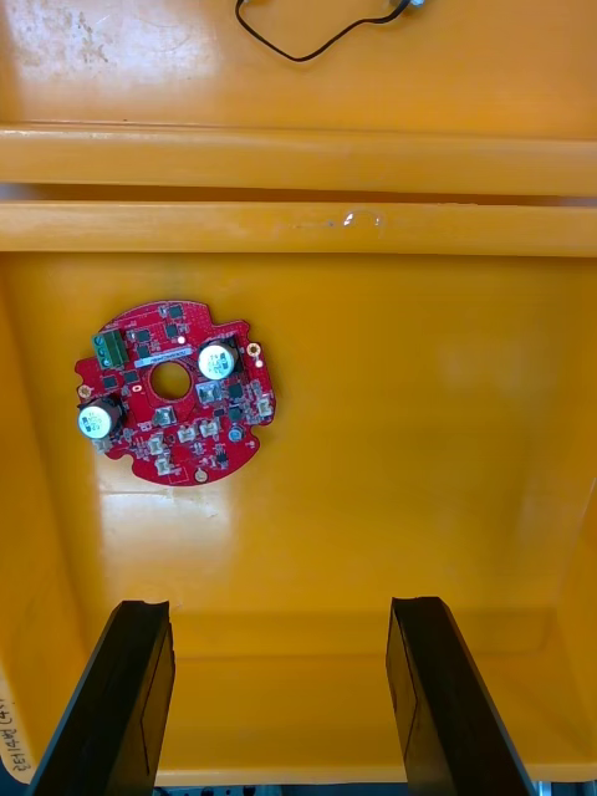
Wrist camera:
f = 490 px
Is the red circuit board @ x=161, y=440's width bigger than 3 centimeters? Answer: yep
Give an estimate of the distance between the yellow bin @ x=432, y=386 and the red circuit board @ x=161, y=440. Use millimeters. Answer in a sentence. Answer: Measured point to point, the yellow bin @ x=432, y=386 and the red circuit board @ x=161, y=440 are 136 millimeters apart.
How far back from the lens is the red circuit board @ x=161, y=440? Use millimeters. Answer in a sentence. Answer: Looking through the camera, the red circuit board @ x=161, y=440 is about 236 millimeters away.
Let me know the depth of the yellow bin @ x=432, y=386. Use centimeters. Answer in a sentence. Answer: The range from the camera to the yellow bin @ x=432, y=386 is 24.3 centimeters.
